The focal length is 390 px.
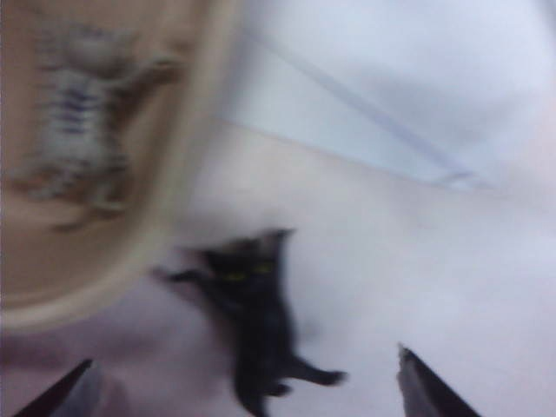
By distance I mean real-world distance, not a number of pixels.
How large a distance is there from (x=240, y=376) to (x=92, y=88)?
0.101 metres

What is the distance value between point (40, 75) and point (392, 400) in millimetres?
156

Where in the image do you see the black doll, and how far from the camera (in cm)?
(252, 305), 12.8 cm

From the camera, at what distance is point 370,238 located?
14.1 cm

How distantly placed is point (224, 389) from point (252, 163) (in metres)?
0.077

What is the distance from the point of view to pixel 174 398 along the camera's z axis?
5.13 inches

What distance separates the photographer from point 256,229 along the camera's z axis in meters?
0.134

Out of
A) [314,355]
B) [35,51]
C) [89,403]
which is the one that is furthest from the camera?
[314,355]

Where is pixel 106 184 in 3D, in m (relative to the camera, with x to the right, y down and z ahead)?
(-0.054, -0.008, 0.119)

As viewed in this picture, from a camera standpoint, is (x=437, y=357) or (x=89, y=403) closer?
(x=89, y=403)

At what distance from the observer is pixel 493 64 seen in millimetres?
148

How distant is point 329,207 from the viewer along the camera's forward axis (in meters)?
0.138

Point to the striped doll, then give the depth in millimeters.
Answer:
(82,129), 115 millimeters

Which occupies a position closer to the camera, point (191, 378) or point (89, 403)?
point (89, 403)

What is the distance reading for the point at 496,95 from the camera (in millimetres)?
148

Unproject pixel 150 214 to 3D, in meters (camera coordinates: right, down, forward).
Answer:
(-0.030, 0.001, 0.087)

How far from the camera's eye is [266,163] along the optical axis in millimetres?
135

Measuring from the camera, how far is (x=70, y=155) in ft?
0.376

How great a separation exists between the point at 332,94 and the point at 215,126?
0.042 m
